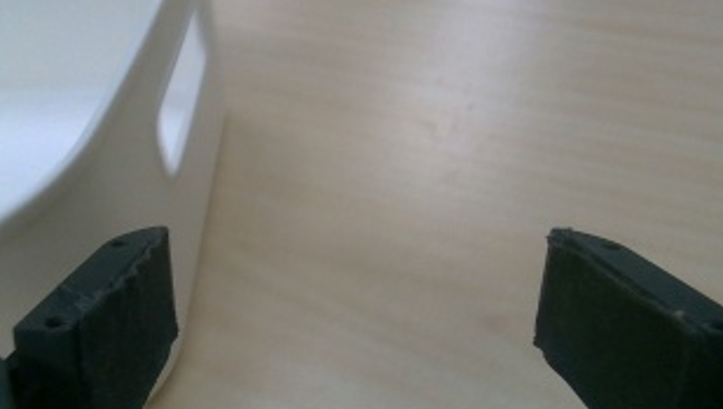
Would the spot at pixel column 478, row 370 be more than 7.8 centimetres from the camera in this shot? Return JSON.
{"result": true}
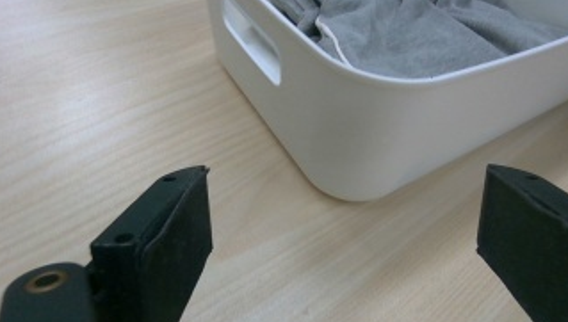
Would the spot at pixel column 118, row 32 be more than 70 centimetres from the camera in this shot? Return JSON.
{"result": false}
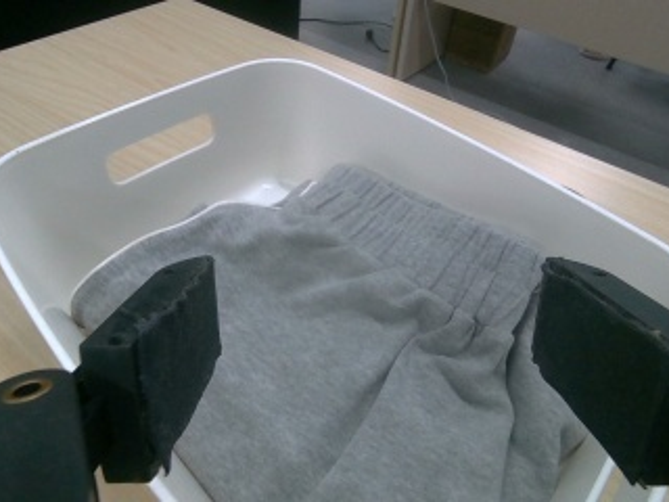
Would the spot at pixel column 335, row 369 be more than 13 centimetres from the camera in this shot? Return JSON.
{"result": true}
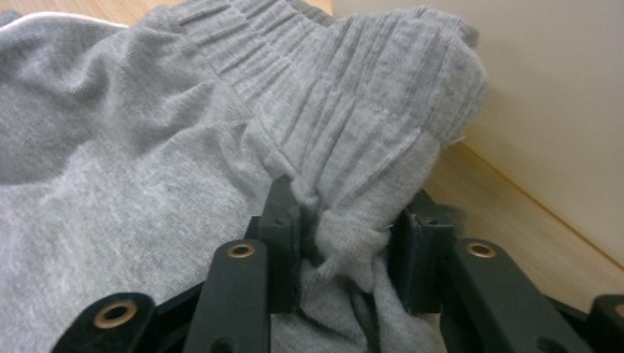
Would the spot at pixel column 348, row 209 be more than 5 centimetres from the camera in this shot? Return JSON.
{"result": true}
